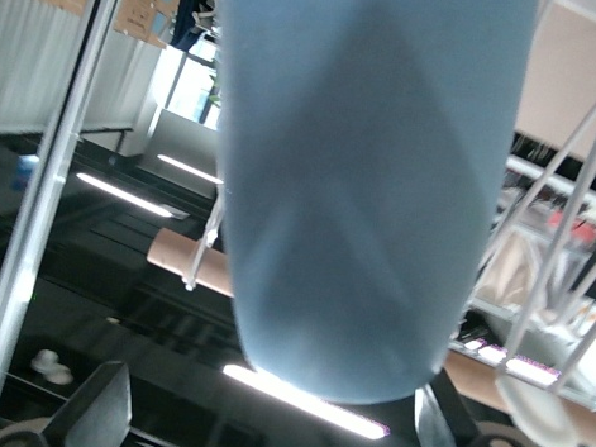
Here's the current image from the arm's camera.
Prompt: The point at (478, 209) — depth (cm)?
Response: 10.2

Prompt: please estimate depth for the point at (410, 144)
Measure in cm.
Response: 9.6

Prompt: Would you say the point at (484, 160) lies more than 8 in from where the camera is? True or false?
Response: false

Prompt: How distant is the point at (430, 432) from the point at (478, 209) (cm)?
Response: 6.9

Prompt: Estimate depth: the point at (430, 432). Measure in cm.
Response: 13.5

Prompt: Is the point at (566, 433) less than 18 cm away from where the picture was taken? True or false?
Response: true

